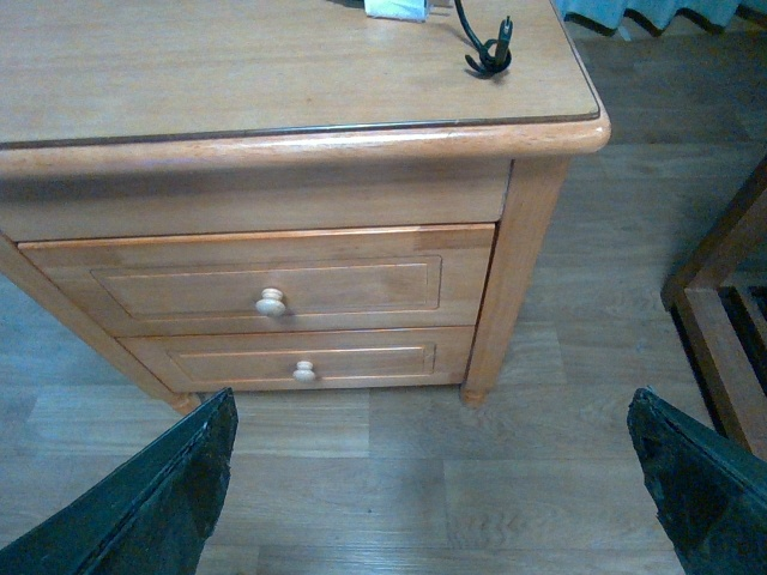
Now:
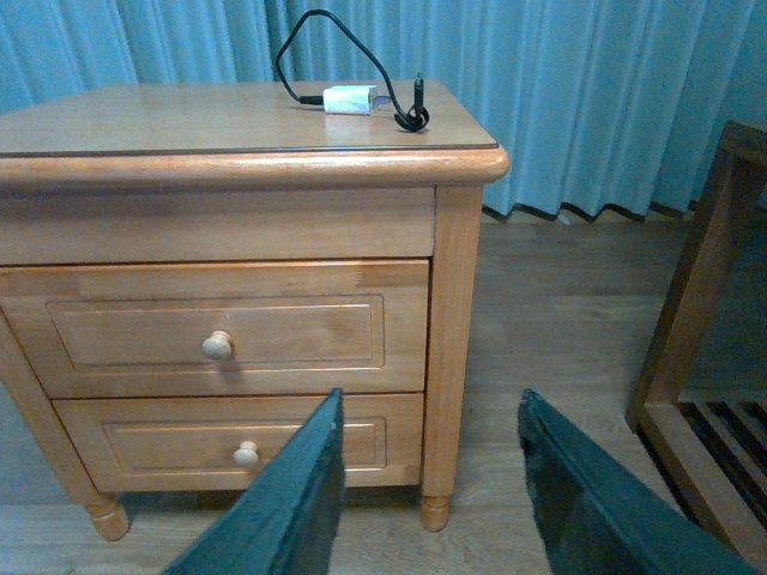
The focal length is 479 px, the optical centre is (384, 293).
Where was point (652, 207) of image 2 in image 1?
[738, 13]
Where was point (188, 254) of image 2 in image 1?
[230, 226]
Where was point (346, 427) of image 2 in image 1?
[397, 349]
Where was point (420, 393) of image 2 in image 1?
[471, 326]
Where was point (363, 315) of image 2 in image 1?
[420, 272]
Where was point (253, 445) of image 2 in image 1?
[309, 363]
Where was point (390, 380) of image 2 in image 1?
[442, 318]
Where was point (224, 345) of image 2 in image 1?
[276, 304]
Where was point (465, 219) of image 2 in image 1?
[543, 187]
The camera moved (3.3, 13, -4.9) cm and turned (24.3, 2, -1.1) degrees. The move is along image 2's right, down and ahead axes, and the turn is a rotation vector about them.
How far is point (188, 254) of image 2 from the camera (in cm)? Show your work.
Match in image 1: (230, 226)
Lens distortion: small
Without the rotation = (230, 226) rotated by (-24.3, -2, 1.1) degrees = (205, 431)
Disparity in y = 431 − 254 = 177 px
Pixels from centre = 431 − 293 = 138 px
Depth = (focal length × move down − pixels from centre × move ahead) ÷ disparity = (479 × 13 − 138 × (-4.9)) ÷ 177 = (6227 − (-676.2)) ÷ 177 = 6903.2 ÷ 177 = 39.0 cm
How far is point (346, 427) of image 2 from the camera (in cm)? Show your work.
Match in image 1: (397, 349)
Lens distortion: small
Without the rotation = (397, 349) rotated by (-24.3, -2, 1.1) degrees = (377, 581)
Disparity in y = 581 − 427 = 154 px
Pixels from centre = 581 − 293 = 288 px
Depth = (focal length × move down − pixels from centre × move ahead) ÷ disparity = (479 × 13 − 288 × (-4.9)) ÷ 154 = (6227 − (-1411.2)) ÷ 154 = 7638.2 ÷ 154 = 49.6 cm
